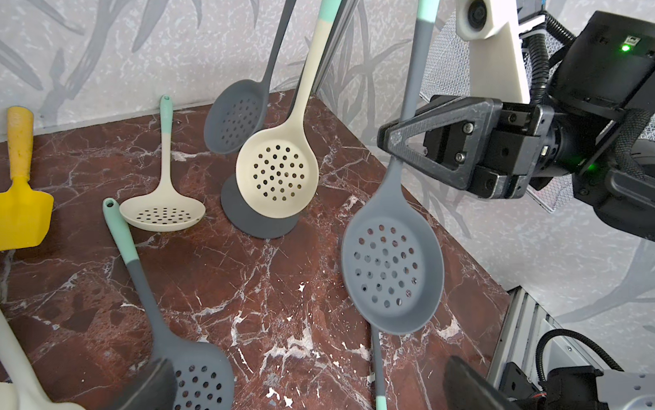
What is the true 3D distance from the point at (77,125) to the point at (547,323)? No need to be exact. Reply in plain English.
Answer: About 98 cm apart.
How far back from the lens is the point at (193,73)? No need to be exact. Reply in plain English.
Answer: Looks like 54 cm.
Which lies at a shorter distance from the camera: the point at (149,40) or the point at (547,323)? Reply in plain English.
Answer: Should be the point at (149,40).
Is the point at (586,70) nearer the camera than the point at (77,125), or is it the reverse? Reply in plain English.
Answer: It's the point at (586,70).
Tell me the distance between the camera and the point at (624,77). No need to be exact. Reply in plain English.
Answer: About 23 cm.
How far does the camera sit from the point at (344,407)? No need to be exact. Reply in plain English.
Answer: Its depth is about 36 cm.
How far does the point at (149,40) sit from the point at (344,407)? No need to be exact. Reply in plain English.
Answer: Straight line: 59 cm.
